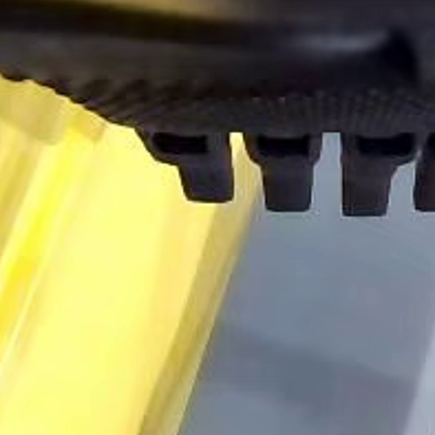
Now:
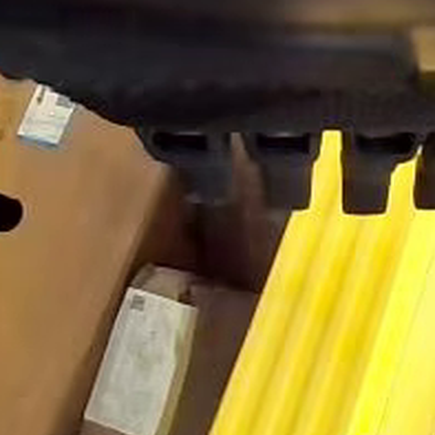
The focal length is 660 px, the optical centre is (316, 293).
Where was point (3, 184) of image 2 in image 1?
out of view
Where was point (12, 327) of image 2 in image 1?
out of view
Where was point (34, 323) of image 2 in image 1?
out of view
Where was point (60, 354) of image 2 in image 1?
out of view
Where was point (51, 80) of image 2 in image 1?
on the gripper
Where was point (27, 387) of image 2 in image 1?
out of view
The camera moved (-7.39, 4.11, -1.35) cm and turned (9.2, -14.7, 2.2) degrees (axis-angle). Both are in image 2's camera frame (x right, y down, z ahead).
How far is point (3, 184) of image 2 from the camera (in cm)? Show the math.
Same point in image 1: out of view, so can't triangulate
Depth by eye: about 49.1 cm
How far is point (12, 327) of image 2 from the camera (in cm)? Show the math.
Same point in image 1: out of view, so can't triangulate
Depth by eye: about 46.2 cm
